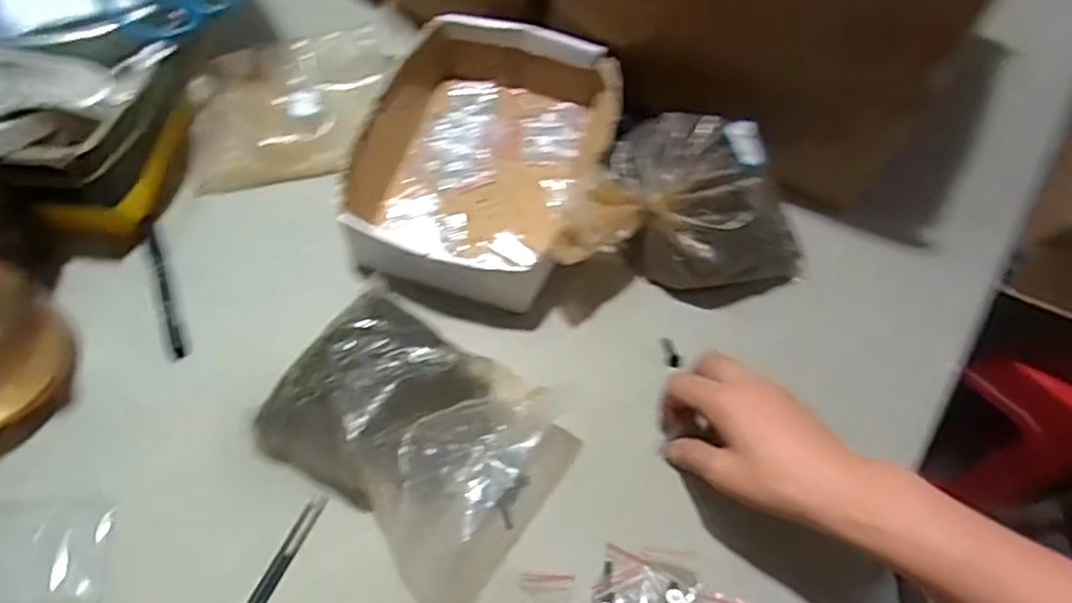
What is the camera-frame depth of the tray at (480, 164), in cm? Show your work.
Edge pixels: (521, 22), (431, 288)
Actual size across the line of sight ≈ 24.0 cm
Apparent size = sqrt((521 - 431)^2 + (288 - 22)^2) = 281 px
Focal length ≈ 660 px
Depth = focal length * actual size / apparent size = 660 * 24.0 / 281 = 56.4 cm
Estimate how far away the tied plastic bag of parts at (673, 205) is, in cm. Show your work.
Edge pixels: (554, 248), (801, 250)
Actual size across the line of sight ≈ 19.5 cm
Apparent size = sqrt((801 - 554)^2 + (250 - 248)^2) = 247 px
Depth = focal length * actual size / apparent size = 660 * 19.5 / 247 = 52.1 cm
